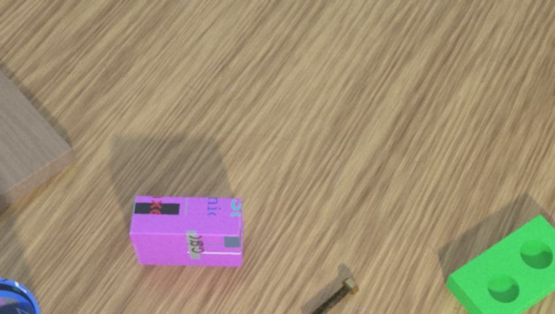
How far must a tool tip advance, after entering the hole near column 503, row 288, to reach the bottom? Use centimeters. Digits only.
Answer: 0.7
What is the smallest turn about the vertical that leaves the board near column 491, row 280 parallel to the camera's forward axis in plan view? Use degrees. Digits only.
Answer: 56
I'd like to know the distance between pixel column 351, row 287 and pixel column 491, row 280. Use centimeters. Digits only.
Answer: 8.3
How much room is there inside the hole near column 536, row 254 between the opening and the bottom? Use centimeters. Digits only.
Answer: 0.8
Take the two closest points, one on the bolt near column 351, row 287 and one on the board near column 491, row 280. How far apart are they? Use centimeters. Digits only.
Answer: 5.2
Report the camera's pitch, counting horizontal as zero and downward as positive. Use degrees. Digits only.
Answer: 56
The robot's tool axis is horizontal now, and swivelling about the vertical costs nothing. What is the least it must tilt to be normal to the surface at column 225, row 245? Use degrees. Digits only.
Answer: 0
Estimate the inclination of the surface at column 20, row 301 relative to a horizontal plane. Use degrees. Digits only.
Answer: 84
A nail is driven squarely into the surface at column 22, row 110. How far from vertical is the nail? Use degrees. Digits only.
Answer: 0
